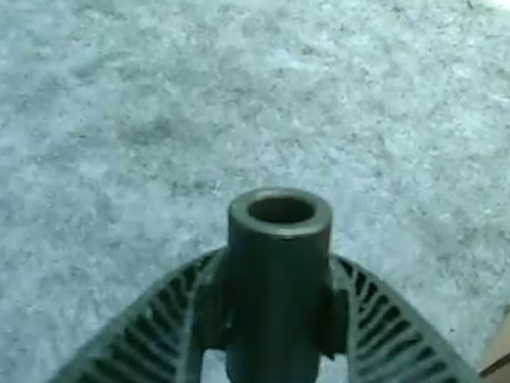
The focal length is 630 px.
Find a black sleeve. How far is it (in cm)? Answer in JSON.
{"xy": [277, 283], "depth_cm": 10.6}
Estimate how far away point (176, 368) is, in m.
0.093
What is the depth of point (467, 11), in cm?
24.8
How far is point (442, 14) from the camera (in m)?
0.246
